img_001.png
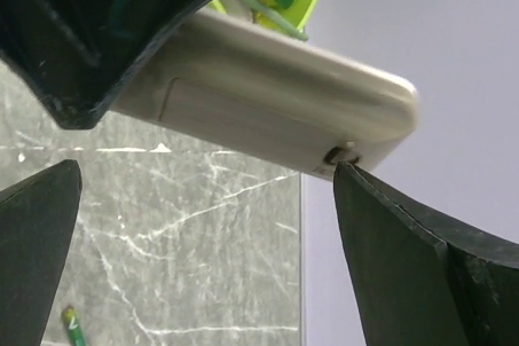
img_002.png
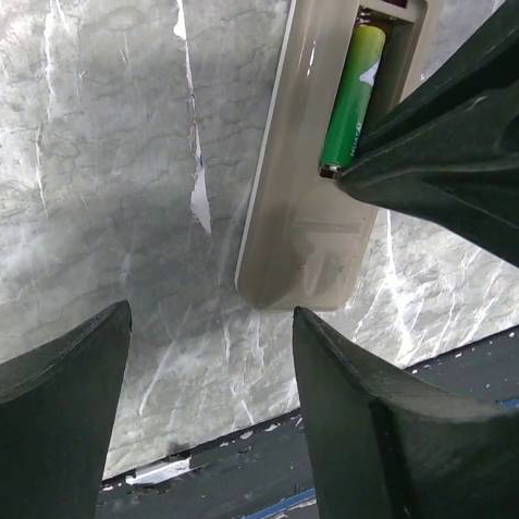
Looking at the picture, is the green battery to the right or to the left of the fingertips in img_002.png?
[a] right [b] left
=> a
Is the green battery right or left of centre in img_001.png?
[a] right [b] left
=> b
